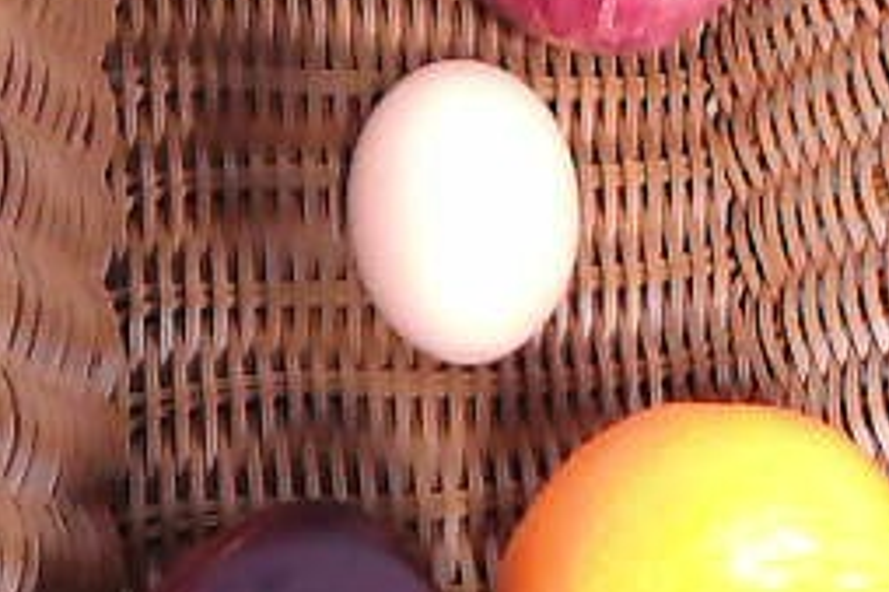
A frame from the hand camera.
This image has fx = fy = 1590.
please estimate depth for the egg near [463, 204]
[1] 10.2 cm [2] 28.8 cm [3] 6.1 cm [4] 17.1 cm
[2] 28.8 cm
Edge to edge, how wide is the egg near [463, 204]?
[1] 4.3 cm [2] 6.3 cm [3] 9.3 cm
[1] 4.3 cm
